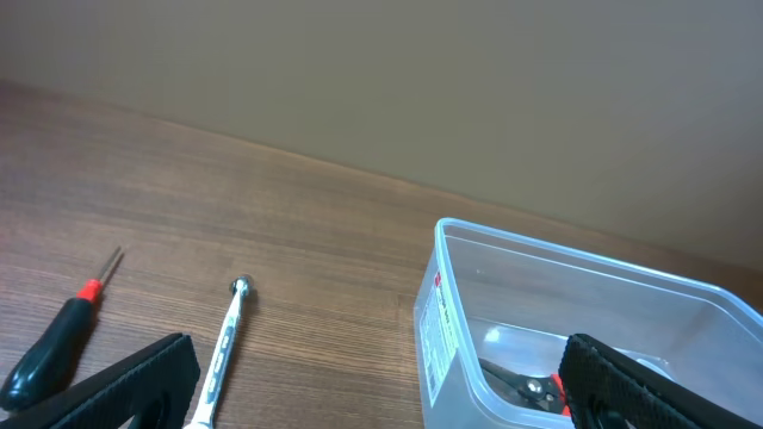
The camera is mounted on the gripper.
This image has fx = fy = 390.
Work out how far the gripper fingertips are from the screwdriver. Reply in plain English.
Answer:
From the end effector fingertips to the screwdriver it is 9.2 inches.
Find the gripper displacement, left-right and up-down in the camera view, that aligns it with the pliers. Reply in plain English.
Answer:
To face the pliers head-on, the hand should translate 4.7 inches right and 7.5 inches down.
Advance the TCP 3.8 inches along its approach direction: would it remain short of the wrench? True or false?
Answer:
true
